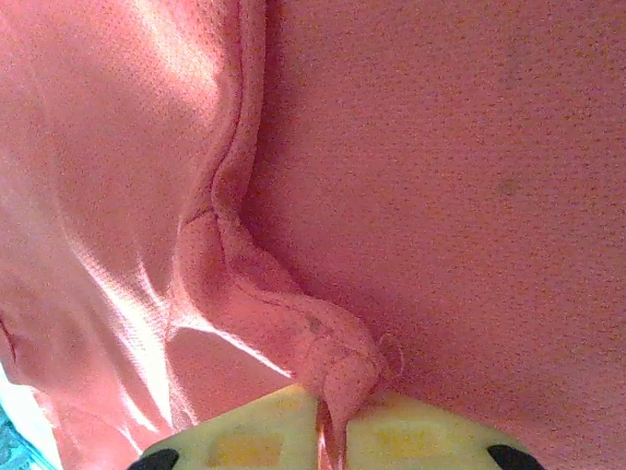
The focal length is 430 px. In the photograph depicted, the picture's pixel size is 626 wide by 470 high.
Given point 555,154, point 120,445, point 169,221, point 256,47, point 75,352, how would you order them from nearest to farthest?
1. point 555,154
2. point 256,47
3. point 169,221
4. point 75,352
5. point 120,445

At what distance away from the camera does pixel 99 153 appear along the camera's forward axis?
0.134 metres

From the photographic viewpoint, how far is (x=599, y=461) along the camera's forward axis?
0.078 meters

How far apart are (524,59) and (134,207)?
0.113 m

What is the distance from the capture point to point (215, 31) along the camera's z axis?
3.24 inches

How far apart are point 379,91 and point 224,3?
33 millimetres

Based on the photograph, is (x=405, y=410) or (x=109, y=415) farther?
(x=109, y=415)

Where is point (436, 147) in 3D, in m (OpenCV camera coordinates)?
(0.021, -0.015, 0.073)

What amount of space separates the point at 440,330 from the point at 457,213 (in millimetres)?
27

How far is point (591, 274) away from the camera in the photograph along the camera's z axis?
0.066 m

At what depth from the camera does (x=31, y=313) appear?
22.6 centimetres

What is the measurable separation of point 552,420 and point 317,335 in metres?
0.049

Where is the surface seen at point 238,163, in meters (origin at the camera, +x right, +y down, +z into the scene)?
(-0.016, -0.016, 0.095)

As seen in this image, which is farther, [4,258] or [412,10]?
[4,258]

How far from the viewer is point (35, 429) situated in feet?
1.574

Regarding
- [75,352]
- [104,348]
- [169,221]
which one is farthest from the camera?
[75,352]

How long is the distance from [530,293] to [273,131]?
60mm

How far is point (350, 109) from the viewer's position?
3.14 inches

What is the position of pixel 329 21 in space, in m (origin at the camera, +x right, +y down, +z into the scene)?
(0.003, -0.038, 0.075)

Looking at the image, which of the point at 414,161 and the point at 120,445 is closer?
the point at 414,161

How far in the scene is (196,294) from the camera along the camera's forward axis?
102 mm

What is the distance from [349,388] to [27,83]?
5.75 inches

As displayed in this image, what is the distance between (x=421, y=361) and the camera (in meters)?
0.095
